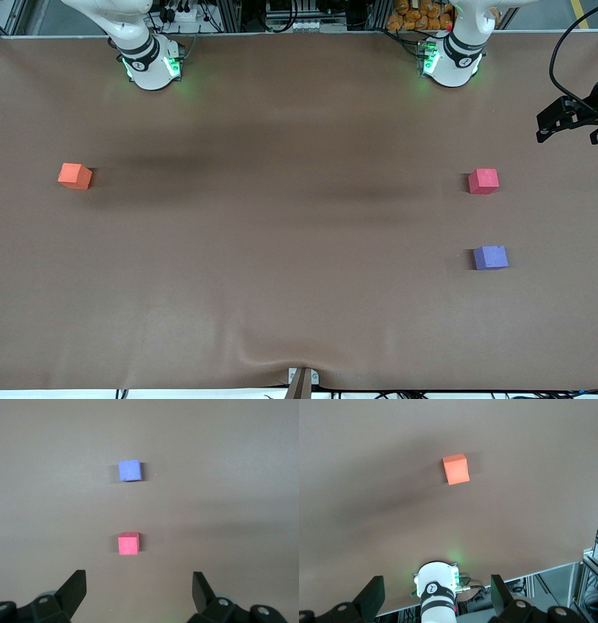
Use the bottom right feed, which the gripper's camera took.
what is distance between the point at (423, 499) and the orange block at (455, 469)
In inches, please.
The distance is about 6.4 inches.
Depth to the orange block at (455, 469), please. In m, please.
Approximately 0.480 metres.
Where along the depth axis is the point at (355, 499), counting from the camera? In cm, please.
Somewhere near 56.3 centimetres.
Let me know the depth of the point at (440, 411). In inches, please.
Close to 18.1 inches.
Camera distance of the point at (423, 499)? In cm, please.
Estimated at 58.5 centimetres.
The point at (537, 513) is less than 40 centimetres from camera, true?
no
